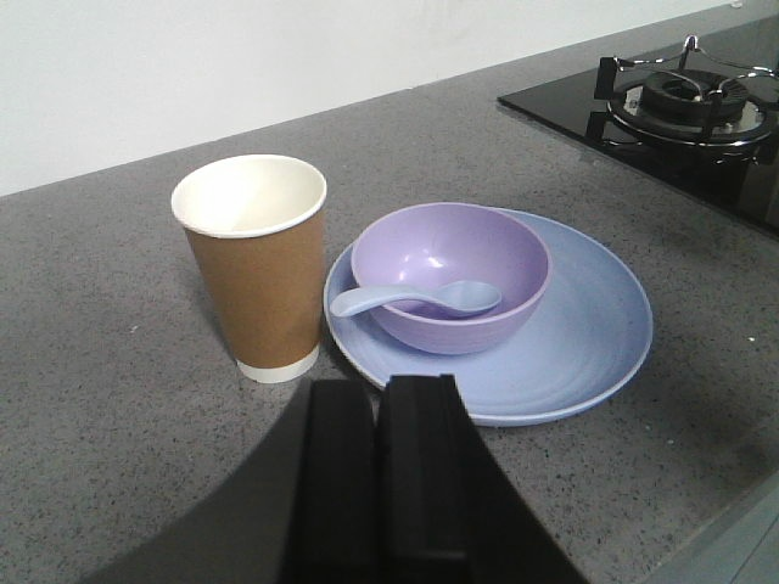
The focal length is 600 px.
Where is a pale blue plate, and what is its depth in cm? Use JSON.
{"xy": [583, 347], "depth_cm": 41.6}
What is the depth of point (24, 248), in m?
0.544
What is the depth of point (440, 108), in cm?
76.6
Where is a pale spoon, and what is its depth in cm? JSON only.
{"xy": [415, 293], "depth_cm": 38.9}
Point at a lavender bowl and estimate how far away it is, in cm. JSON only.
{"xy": [450, 275], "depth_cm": 47.2}
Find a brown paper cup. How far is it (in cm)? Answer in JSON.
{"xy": [257, 269], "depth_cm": 33.5}
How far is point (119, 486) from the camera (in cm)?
35.1
